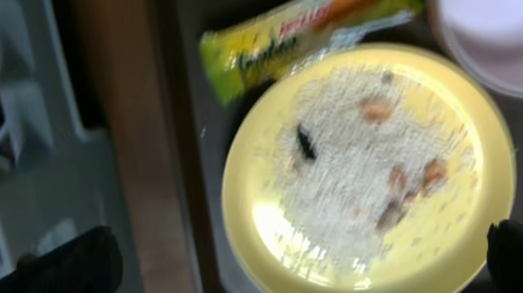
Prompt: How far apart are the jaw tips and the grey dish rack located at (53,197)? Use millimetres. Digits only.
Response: 152

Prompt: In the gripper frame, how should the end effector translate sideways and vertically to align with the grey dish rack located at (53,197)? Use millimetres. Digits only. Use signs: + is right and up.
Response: (-119, -51)

